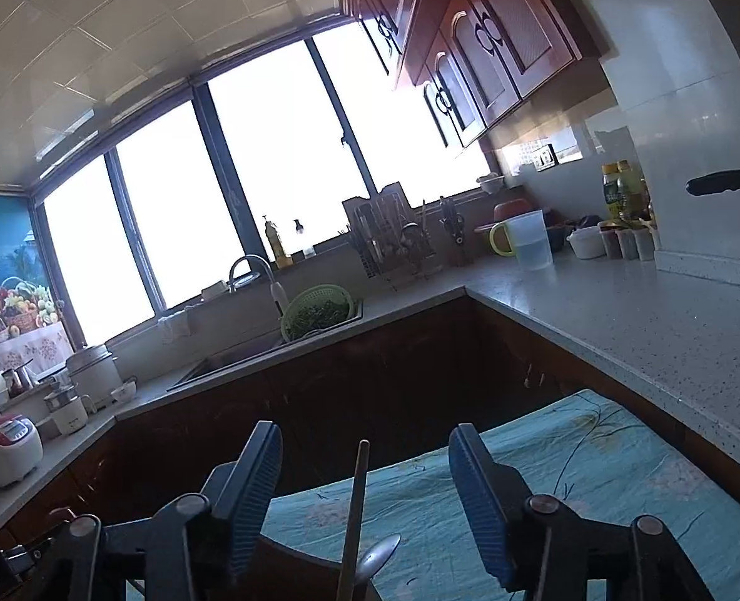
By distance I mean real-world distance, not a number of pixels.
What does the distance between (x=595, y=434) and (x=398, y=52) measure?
137.8 cm

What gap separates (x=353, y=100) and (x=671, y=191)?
1542 millimetres

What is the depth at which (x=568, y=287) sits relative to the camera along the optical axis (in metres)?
0.728

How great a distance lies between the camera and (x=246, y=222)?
1715mm

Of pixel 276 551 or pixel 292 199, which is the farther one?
pixel 292 199

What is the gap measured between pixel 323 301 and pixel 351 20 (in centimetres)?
147.7

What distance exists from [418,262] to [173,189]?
1259mm

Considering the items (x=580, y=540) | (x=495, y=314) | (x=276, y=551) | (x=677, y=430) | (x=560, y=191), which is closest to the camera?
(x=580, y=540)

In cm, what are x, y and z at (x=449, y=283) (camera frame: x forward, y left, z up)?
(122.6, -25.6, 5.6)

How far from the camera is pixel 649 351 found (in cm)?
37.3

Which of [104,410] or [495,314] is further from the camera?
[104,410]

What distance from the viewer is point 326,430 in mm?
1180

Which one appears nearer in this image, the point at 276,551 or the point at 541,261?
the point at 276,551

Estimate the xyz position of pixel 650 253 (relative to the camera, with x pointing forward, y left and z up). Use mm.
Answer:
(659, -600, 112)

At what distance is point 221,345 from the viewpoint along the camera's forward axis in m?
1.643

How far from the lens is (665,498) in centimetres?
22.5

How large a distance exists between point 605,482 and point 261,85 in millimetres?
2000

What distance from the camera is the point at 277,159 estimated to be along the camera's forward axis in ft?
5.595

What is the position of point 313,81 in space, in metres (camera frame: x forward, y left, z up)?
(1.670, 0.269, 1.088)

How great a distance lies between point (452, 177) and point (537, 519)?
1824 millimetres

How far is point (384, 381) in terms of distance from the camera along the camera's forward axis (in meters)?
1.163

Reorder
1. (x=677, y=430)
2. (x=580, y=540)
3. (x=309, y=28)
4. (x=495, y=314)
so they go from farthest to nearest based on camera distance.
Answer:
(x=309, y=28), (x=495, y=314), (x=677, y=430), (x=580, y=540)

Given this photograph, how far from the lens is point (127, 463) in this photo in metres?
1.129
